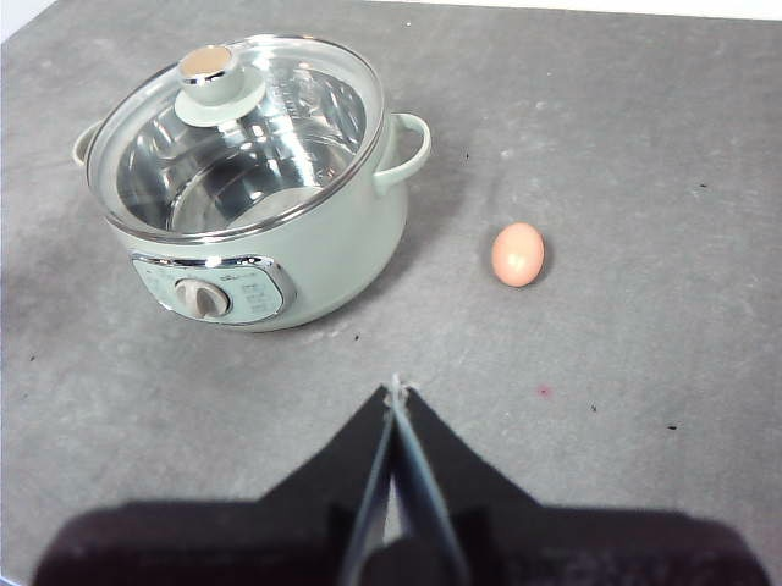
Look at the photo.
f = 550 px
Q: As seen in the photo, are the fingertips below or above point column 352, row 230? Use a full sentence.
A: In the photo, the fingertips are below point column 352, row 230.
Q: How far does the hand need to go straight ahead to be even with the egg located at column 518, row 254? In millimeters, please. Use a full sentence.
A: In the gripper's forward direction, the gap from the tips to the egg located at column 518, row 254 measures 313 millimeters.
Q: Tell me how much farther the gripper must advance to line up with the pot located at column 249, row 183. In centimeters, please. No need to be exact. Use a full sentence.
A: Depth-wise, along the approach, the pot located at column 249, row 183 lies in front of the fingers by 42 centimeters.
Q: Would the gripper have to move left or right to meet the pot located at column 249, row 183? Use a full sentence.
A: To center on the pot located at column 249, row 183, the arm must translate left.
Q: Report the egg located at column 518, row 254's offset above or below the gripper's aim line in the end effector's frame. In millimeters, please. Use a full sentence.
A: In the gripper frame, the vertical correction needed to align with the egg located at column 518, row 254 is 62 millimeters down.
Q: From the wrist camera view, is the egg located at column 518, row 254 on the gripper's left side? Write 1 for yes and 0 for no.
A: 0
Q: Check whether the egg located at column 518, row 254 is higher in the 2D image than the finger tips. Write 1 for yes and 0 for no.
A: 1.
